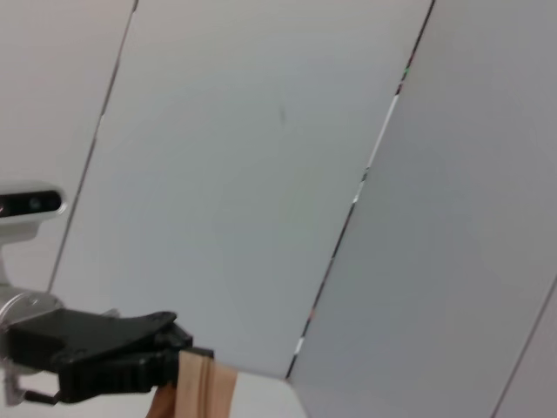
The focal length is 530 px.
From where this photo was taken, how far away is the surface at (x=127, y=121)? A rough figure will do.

~73cm

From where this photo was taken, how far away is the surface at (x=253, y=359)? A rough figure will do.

~88cm

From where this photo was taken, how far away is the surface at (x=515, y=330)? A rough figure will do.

~51cm

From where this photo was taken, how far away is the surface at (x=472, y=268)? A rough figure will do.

~58cm

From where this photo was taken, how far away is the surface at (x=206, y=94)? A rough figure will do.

~75cm

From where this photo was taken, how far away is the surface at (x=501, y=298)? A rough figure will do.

~53cm

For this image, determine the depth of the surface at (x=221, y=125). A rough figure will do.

~77cm

